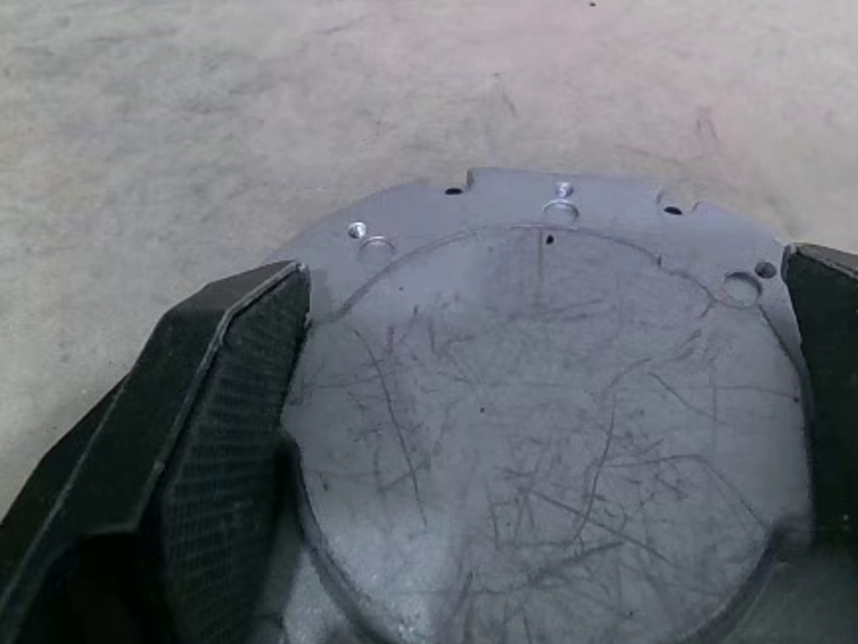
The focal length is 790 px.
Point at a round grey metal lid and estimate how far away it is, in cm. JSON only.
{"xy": [547, 422], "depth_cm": 9.0}
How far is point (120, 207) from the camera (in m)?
0.17
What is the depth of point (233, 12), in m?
0.21
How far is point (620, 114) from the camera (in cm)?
18.1
